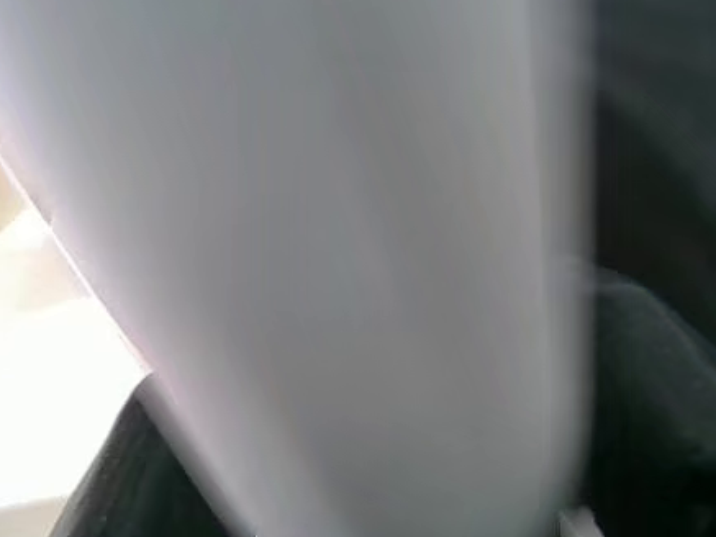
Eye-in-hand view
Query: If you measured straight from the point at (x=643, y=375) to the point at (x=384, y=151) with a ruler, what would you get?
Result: 3.3 centimeters.
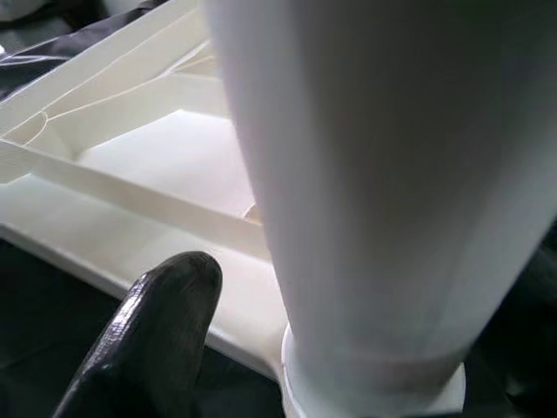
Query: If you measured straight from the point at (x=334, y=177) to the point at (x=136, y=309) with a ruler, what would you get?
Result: 4.6 centimeters.
